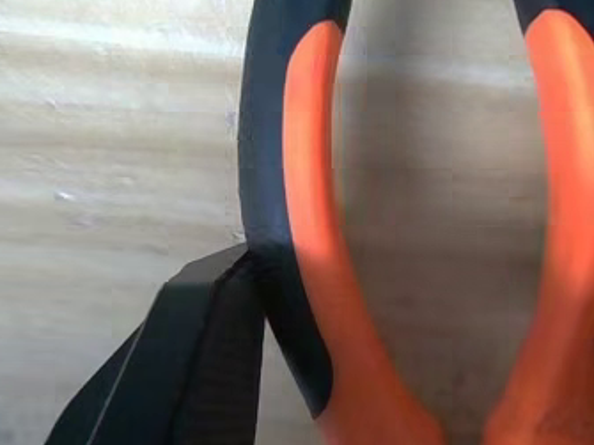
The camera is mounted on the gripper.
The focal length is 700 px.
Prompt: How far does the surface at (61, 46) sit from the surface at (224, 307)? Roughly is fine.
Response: About 73 mm.

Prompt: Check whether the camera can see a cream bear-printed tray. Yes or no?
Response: No.

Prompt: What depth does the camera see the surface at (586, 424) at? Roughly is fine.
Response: About 89 mm.

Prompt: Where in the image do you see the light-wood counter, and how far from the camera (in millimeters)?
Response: (39, 38), 131 mm

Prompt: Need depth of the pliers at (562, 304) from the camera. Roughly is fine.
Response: About 89 mm.

